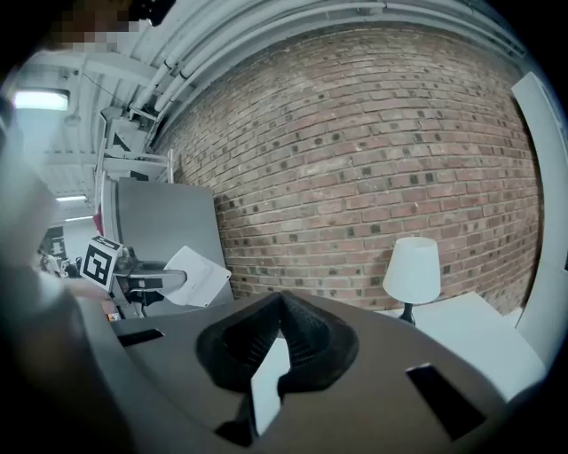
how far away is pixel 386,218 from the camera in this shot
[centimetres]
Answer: 46.0 cm.
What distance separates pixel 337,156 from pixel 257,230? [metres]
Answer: 0.525 m.
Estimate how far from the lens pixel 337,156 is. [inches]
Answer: 20.0 in.
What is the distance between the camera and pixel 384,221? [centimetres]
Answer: 46.5 cm.
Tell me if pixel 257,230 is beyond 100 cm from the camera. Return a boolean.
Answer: False
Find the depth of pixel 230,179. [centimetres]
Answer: 74.8 cm.
